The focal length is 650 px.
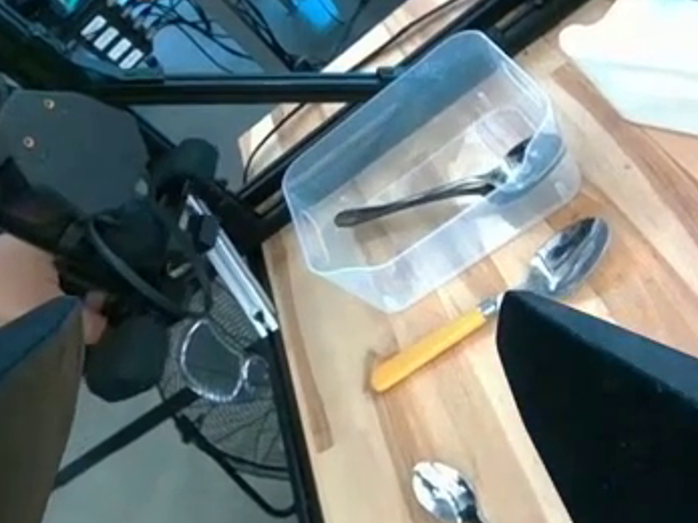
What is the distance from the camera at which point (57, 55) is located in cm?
47.0

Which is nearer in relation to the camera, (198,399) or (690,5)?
(690,5)

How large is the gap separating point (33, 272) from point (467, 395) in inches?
11.45

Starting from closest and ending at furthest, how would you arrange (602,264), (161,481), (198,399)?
(602,264) → (198,399) → (161,481)

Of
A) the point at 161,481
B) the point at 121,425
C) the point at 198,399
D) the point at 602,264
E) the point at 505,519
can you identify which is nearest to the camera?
the point at 505,519

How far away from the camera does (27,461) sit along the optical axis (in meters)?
0.080

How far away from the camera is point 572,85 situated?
0.534 m

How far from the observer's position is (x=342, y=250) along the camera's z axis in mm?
581

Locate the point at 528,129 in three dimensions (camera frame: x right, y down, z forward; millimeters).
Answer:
(136, -103, 533)

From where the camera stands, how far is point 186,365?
1.236 m

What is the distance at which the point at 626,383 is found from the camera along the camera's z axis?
0.276 ft

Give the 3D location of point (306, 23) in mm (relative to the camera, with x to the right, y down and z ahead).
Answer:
(-161, -890, 2404)

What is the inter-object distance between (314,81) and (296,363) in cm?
23.7

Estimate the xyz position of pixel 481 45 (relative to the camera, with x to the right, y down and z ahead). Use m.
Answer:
(0.097, -0.162, 0.501)

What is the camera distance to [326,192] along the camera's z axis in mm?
591

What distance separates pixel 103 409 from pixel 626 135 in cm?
195.6

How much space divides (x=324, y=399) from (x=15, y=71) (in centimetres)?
35.1

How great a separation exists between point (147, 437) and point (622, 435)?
6.456ft

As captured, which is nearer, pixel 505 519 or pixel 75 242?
pixel 75 242

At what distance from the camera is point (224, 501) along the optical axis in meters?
1.602

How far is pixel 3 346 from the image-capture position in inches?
3.13

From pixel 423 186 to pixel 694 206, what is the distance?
7.88 inches

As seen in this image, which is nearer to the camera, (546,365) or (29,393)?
(29,393)
